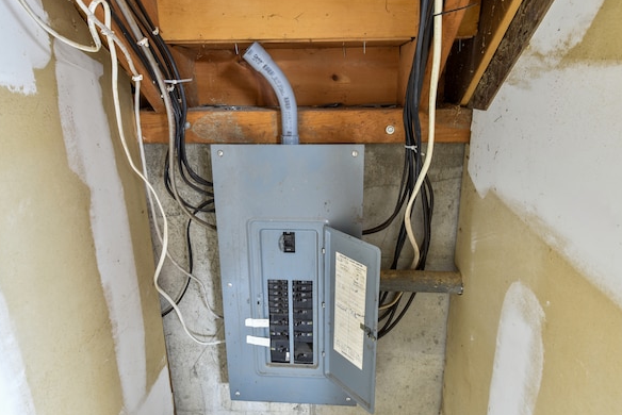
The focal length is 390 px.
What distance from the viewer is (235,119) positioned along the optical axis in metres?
1.10

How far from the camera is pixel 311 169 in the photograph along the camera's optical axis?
104 centimetres

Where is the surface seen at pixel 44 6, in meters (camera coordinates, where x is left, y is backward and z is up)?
(0.54, -0.77, 0.40)

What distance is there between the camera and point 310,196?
1055mm

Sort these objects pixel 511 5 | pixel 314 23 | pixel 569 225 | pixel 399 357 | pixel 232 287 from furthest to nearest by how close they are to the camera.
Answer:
1. pixel 399 357
2. pixel 232 287
3. pixel 314 23
4. pixel 511 5
5. pixel 569 225

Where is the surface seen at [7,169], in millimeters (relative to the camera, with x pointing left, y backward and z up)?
(528, -666, 66)

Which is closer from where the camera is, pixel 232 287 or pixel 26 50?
pixel 26 50

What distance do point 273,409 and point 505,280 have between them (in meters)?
1.06

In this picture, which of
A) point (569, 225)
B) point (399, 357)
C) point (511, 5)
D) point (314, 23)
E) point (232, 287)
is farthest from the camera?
point (399, 357)

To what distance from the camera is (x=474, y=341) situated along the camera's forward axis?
3.69 ft

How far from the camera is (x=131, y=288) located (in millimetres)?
1110

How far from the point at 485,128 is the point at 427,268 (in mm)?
502

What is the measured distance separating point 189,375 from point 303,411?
0.46m

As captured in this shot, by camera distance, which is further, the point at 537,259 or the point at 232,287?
the point at 232,287

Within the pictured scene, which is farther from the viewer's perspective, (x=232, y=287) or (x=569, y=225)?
(x=232, y=287)

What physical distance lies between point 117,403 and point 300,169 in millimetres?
788

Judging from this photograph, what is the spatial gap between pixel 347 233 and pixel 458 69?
0.55 m

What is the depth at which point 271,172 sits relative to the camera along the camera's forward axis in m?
1.05

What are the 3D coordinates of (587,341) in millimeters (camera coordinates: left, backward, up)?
(-433, -629, -210)

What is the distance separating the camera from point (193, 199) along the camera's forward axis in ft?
4.20

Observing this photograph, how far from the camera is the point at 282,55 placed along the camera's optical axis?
1.15 meters

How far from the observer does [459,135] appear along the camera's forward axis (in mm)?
1124

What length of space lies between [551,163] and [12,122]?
0.97 metres
